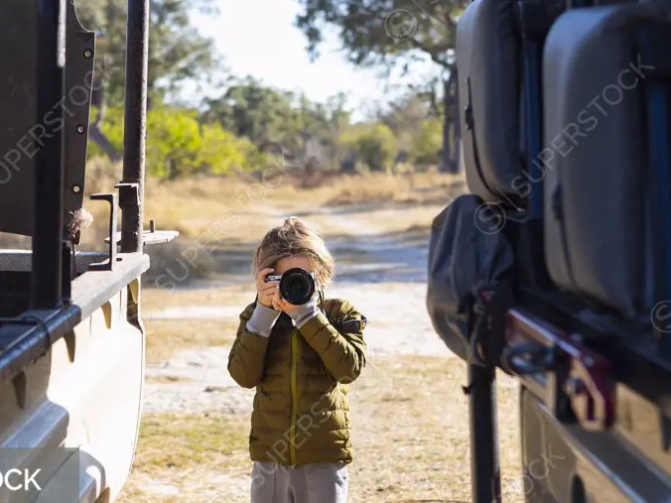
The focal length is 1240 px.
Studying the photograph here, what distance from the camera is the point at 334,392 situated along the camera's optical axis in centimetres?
336

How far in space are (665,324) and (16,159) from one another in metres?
2.16

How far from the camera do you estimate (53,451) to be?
224cm

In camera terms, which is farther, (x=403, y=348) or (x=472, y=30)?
(x=403, y=348)

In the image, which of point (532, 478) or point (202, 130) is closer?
point (532, 478)

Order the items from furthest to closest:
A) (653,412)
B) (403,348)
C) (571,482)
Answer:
(403,348), (571,482), (653,412)

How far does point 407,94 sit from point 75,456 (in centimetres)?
3669

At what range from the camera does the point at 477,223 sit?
2809 mm

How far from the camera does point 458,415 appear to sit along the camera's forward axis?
718 centimetres

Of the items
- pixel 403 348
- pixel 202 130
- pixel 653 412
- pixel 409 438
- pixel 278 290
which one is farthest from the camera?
pixel 202 130

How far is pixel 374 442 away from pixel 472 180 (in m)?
3.80

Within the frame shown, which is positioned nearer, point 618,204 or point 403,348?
point 618,204

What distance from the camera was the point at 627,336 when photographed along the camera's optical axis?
1888 mm

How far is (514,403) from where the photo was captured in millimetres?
7460

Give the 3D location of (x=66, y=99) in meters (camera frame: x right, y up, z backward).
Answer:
(-0.74, 0.42, -3.41)

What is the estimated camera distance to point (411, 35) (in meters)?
27.5

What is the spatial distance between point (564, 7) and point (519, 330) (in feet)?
2.43

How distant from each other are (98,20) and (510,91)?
32.0 meters

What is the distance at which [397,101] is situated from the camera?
58053 mm

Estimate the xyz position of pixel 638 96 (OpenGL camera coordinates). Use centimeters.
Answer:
(43, 22, -178)

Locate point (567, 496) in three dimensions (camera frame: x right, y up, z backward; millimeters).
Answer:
(445, -471, -2394)

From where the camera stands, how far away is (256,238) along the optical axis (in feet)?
77.5

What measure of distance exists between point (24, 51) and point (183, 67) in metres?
38.9
